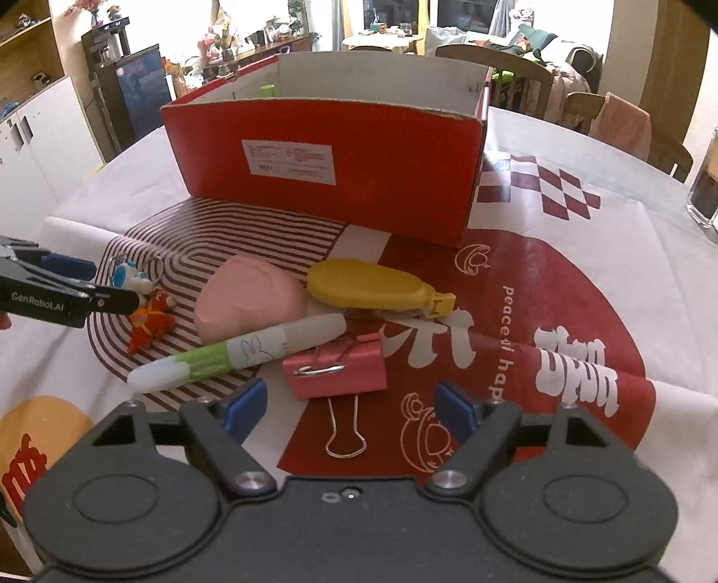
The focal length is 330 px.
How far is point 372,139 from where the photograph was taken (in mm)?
195

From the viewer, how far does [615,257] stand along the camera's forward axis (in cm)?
23.6

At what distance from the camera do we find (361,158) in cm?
21.1

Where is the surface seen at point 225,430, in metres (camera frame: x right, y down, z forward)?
(-0.030, 0.030, 0.073)

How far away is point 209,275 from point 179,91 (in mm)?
2704

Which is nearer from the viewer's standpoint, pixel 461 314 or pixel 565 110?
pixel 461 314

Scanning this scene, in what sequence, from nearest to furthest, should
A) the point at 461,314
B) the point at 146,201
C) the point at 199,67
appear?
the point at 461,314, the point at 146,201, the point at 199,67

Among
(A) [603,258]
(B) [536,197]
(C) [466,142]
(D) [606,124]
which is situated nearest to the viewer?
(C) [466,142]

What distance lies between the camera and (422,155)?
0.629 ft

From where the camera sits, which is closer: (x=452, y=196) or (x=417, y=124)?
(x=417, y=124)

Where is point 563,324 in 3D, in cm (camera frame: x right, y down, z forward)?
(14.3, 1.2, 19.3)

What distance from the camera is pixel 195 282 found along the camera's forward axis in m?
0.234

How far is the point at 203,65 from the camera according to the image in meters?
2.265

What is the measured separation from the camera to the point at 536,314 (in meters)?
0.199

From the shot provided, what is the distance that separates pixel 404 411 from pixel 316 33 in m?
4.865

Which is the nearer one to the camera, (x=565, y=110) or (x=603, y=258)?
(x=603, y=258)

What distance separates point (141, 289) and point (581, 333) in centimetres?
31.9

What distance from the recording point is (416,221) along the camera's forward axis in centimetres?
23.9

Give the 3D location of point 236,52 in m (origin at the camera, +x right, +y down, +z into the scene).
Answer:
(-1.153, -2.547, 2.485)

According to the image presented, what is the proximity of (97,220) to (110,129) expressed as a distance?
84.83 inches

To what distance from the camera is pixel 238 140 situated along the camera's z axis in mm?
231

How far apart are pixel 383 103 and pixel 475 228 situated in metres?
0.130

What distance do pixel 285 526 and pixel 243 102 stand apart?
0.813ft
